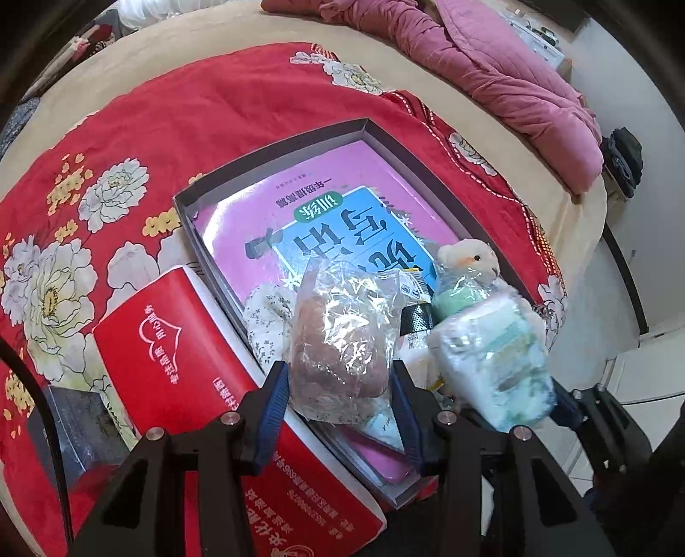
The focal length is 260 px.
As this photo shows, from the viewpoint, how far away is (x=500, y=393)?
0.332ft

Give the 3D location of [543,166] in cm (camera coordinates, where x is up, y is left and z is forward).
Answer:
(27.8, -42.2, 37.1)

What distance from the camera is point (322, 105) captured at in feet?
0.897

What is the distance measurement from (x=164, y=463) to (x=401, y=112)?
40.8cm

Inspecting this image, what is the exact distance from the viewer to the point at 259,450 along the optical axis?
0.067 metres

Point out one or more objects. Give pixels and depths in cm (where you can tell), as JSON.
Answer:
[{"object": "red box", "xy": [180, 369], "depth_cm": 10.0}, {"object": "clear plastic bag", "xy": [343, 339]}, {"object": "grey tray", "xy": [274, 150], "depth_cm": 21.8}]

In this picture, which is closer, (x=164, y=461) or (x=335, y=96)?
(x=164, y=461)

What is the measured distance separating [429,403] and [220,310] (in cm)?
10.7

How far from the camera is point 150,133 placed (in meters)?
0.231

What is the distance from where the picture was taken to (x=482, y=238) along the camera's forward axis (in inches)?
9.03

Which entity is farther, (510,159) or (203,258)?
(510,159)

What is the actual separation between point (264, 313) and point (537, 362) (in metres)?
0.160

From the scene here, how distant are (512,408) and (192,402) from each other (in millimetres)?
151

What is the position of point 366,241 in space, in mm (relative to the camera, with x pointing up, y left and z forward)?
(51, -24, 228)

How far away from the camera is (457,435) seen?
6.6 cm

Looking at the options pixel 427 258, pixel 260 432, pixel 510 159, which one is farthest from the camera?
pixel 510 159

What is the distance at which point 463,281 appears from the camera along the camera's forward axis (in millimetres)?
177

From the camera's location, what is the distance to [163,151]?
22.8cm
